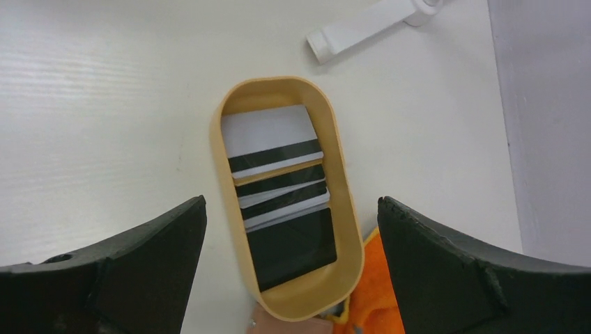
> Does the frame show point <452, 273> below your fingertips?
yes
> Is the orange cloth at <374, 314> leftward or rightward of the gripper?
right
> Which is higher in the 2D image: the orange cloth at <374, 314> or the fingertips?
the fingertips
